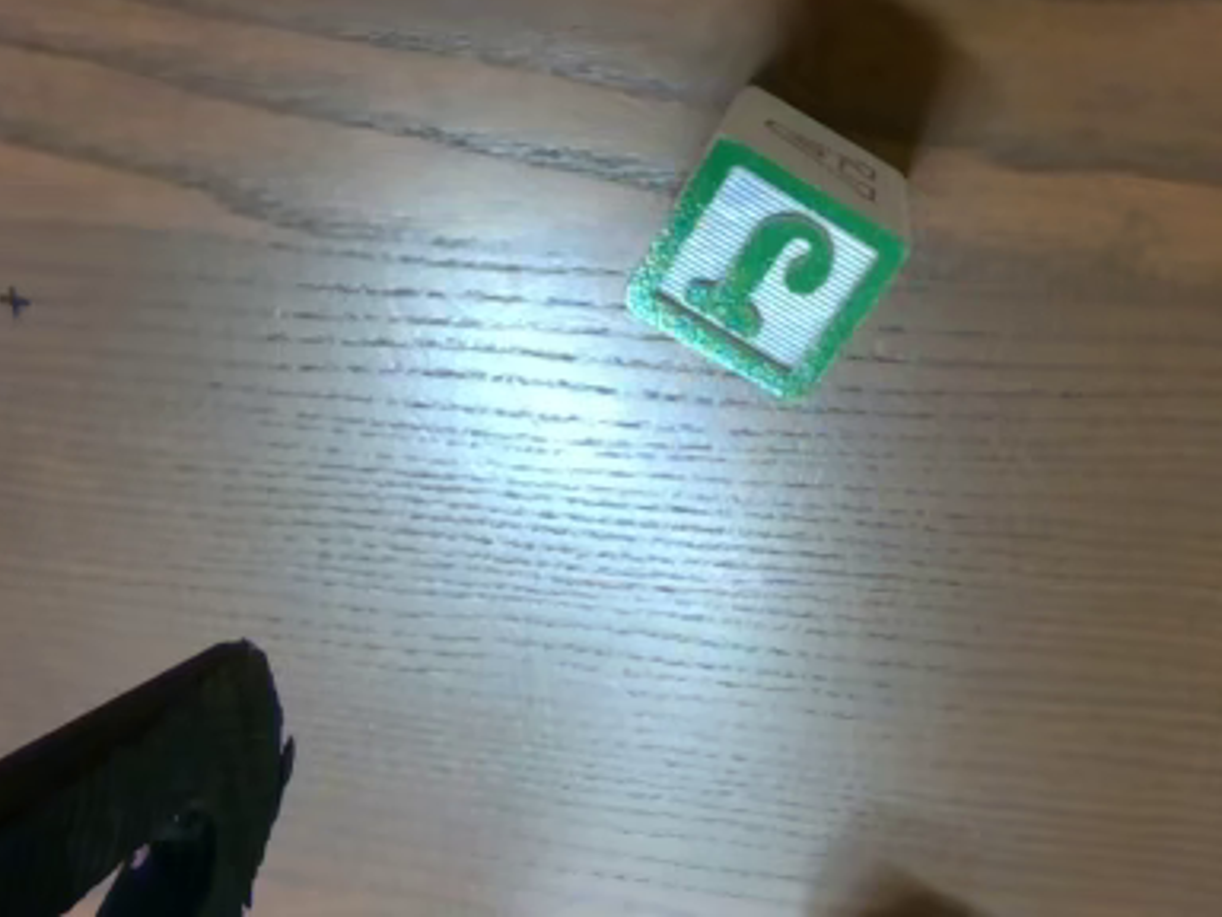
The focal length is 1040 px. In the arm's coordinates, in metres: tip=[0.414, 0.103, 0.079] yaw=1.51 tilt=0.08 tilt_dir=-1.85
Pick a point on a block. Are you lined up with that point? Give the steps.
Block: pixel (781, 249)
Where the gripper would land: (802, 417)
Offset right in the image ≈ -0.003 m
Offset up in the image ≈ 0.026 m
Image right, in the arm's axes = (cos(yaw), sin(yaw)) = (cos(1.51), sin(1.51)) = (0.061, 0.998)
Image up, in the arm's axes = (-sin(yaw), cos(yaw)) = (-0.998, 0.061)
Move = offset right × image right + offset up × image up = -0.003 × (0.061, 0.998) + 0.026 × (-0.998, 0.061) = (-0.026, -0.001) m
New position = tip + move = (0.414, 0.103) + (-0.026, -0.001) = (0.388, 0.102) m
Length of the move = √((-0.026)² + (-0.001)²) = 0.026 m
Lined up (within 0.02 m)? 0.026 ≥ 0.02, so no
